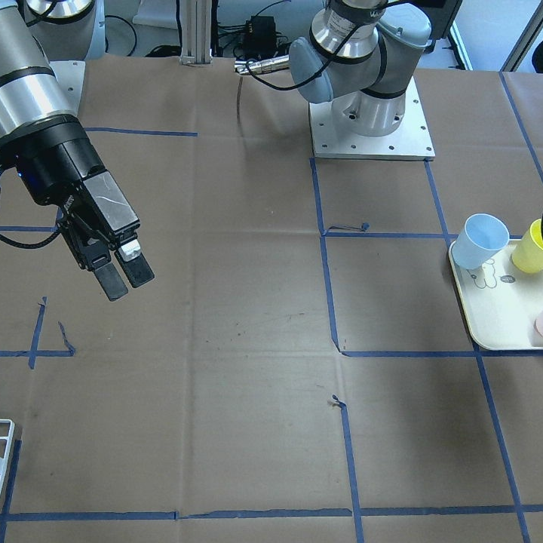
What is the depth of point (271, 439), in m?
0.793
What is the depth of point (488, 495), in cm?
76.7
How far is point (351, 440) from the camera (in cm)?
79.8
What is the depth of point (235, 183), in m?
1.036
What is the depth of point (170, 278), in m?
0.922
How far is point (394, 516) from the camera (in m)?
0.745
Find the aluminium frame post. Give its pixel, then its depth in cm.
(196, 14), 108.8 cm
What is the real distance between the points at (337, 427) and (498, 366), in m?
0.296
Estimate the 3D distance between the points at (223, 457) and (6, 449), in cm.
31.6
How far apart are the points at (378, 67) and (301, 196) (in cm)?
26.6
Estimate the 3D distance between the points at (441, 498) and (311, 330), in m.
0.312
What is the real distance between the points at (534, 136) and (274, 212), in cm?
62.7
